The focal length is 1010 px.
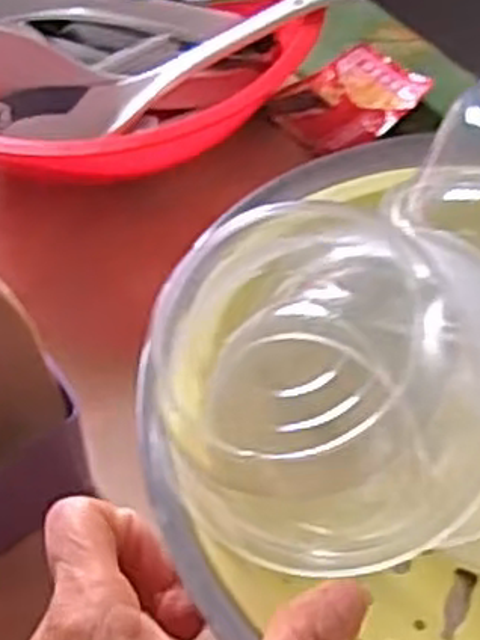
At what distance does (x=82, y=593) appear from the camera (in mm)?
277

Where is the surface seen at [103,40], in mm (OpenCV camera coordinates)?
(-82, -167, 602)

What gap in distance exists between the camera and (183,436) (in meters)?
0.343

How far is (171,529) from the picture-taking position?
1.082ft

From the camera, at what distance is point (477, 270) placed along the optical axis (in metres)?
0.344

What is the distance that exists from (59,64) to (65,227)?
0.090m

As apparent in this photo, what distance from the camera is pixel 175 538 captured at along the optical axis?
32.8 cm

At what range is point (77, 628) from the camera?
0.885 ft

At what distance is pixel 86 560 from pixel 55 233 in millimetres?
311

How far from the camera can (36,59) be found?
0.539 meters

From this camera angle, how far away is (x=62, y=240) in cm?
56.5

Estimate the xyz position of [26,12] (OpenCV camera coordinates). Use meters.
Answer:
(-0.122, -0.175, 0.572)

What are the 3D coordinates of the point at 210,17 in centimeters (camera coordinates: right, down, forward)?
(-1.6, -16.5, 55.3)

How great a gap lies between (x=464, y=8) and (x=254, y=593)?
172.1 centimetres

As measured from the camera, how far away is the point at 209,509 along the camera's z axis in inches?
12.95
